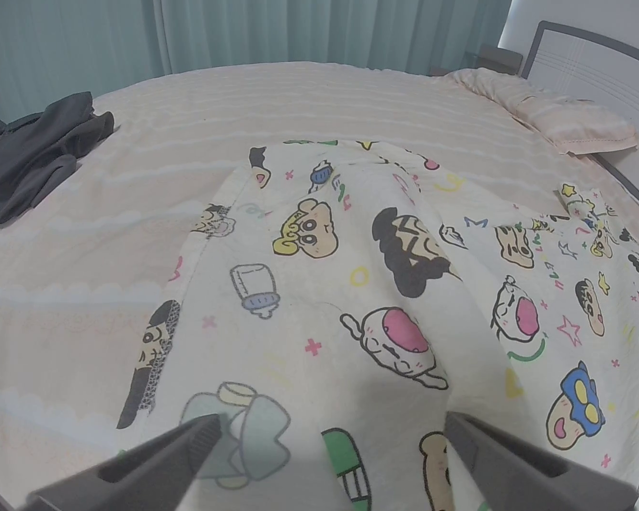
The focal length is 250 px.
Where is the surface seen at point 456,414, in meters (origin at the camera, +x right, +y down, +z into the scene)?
(0.055, 0.062, 0.077)

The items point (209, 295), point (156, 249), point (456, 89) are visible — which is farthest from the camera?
point (456, 89)

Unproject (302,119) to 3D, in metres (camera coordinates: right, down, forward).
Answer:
(-0.024, -0.190, 0.329)

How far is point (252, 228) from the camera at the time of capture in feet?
0.532

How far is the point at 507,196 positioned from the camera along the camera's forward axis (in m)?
0.221

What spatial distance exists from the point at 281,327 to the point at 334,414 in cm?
4.7

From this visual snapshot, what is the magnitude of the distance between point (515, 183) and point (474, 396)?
0.928 feet

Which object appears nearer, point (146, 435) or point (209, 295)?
point (146, 435)

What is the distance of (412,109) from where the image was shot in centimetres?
42.0

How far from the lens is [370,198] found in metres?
0.132

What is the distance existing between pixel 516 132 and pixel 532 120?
0.158 meters

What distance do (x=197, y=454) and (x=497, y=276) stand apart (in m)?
0.177

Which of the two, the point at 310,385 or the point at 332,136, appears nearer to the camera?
the point at 310,385

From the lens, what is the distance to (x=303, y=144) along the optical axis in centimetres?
19.7

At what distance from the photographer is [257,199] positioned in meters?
0.184

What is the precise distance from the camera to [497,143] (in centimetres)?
34.9

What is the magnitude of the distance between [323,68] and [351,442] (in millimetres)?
1001

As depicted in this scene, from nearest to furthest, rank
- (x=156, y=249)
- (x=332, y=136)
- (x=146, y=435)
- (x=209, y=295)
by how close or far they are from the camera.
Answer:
1. (x=146, y=435)
2. (x=209, y=295)
3. (x=156, y=249)
4. (x=332, y=136)

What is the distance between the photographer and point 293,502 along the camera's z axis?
0.202 ft

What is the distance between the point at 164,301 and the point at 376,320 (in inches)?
4.44

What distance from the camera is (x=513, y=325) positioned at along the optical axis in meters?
0.107

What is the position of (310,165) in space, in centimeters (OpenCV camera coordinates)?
(-0.7, -6.6, 17.9)

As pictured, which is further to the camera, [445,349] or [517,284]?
[517,284]
